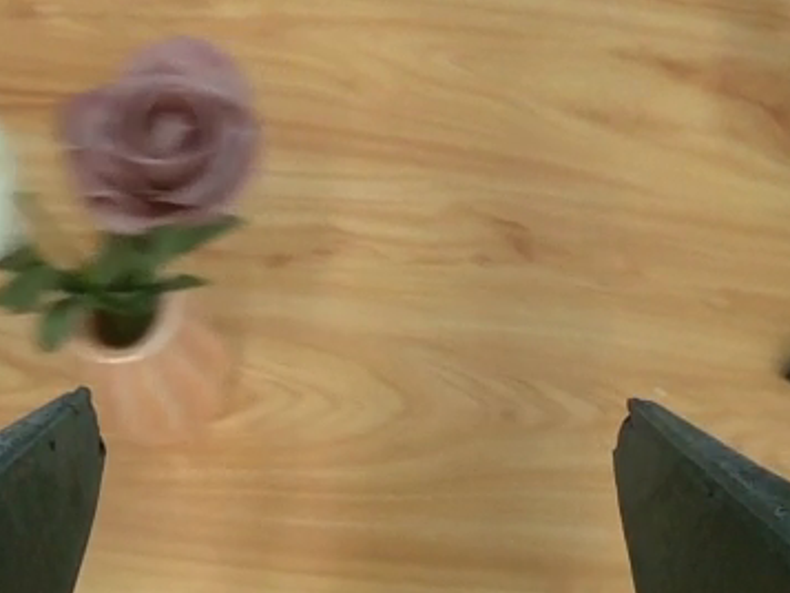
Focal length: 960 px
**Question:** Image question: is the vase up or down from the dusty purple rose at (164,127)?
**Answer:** down

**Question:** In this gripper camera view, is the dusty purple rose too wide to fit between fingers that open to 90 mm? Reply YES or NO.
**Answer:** NO

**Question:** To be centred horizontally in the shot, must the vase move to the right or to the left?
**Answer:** right

